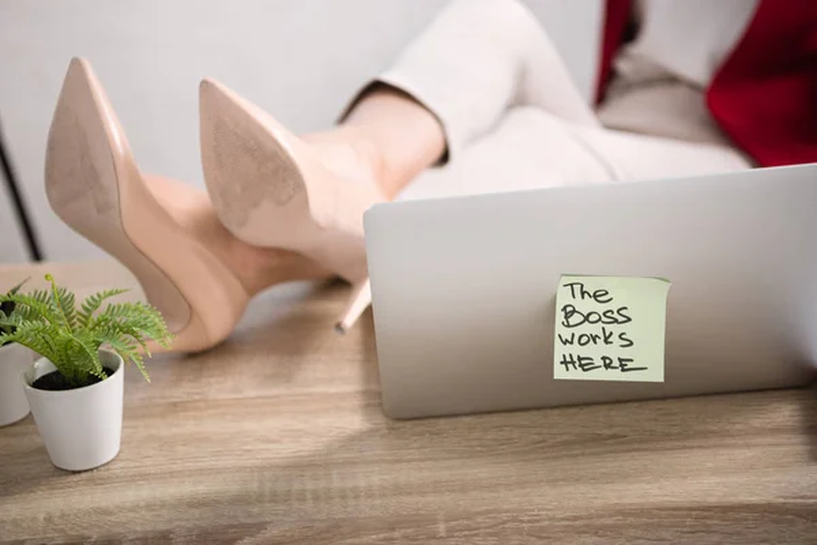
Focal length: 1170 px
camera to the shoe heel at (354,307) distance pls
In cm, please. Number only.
95.0

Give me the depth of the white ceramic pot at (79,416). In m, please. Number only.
0.796

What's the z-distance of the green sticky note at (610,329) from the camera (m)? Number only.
0.790

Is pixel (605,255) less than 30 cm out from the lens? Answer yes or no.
No.

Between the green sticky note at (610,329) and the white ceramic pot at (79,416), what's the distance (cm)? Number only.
36.6

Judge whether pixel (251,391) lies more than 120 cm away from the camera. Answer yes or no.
No.

